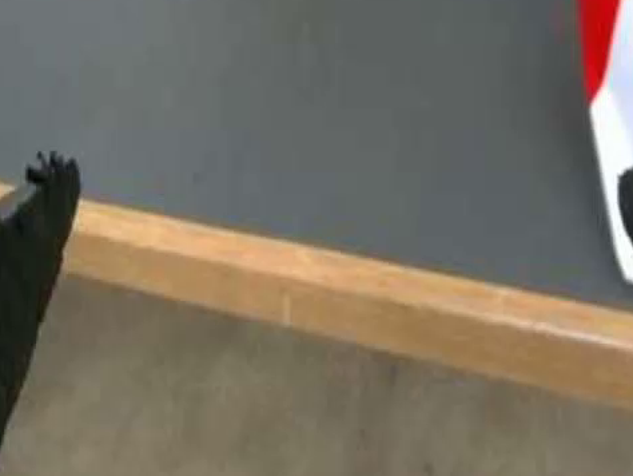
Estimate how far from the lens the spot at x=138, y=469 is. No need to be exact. 1.05 metres
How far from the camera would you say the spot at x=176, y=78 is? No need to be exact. 0.30 metres
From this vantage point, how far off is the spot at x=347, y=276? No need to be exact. 0.23 metres
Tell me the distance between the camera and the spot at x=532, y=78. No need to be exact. 0.27 metres
